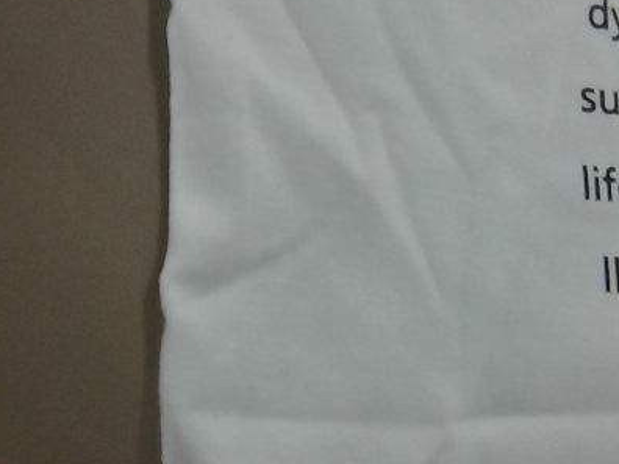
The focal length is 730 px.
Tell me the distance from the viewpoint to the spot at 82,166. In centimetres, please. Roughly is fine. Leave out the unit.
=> 15
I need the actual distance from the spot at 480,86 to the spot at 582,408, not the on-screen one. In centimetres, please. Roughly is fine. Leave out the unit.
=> 8
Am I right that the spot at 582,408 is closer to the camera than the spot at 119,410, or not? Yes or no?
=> no
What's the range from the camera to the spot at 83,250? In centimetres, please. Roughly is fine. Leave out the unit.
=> 15
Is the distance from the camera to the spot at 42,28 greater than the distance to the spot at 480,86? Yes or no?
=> no
